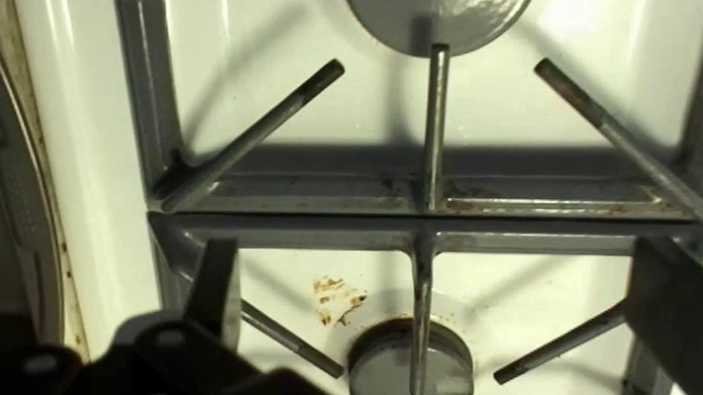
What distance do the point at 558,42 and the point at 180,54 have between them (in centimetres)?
16.7

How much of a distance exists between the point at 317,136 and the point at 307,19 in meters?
0.056

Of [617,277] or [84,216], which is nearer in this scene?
[84,216]

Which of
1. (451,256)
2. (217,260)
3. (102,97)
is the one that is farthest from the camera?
(451,256)

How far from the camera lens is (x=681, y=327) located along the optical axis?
144 mm

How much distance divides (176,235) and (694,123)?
239mm

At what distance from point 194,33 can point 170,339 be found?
0.227 m

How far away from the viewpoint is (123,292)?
37.5 centimetres

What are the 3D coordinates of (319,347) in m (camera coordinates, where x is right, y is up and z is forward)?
(-0.019, -0.086, 0.417)

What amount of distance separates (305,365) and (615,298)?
0.172 m

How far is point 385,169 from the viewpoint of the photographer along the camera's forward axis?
0.339 m

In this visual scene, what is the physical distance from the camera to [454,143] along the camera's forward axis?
34.6 cm

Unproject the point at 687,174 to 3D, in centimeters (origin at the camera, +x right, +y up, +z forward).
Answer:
(14.8, 1.0, 33.3)

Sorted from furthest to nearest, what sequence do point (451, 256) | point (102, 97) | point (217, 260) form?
point (451, 256) → point (102, 97) → point (217, 260)

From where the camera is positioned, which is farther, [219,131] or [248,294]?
[248,294]

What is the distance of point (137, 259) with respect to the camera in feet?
1.198

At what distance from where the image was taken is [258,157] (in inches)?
13.58

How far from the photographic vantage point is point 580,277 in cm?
39.1

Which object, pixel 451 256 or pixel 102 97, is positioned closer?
pixel 102 97

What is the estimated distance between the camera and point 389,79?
0.330m

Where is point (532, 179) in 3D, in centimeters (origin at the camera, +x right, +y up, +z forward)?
(8.1, 0.8, 33.5)

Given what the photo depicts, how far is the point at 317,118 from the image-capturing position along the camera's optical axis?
0.339 m

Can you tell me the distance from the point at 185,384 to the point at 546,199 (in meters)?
0.257
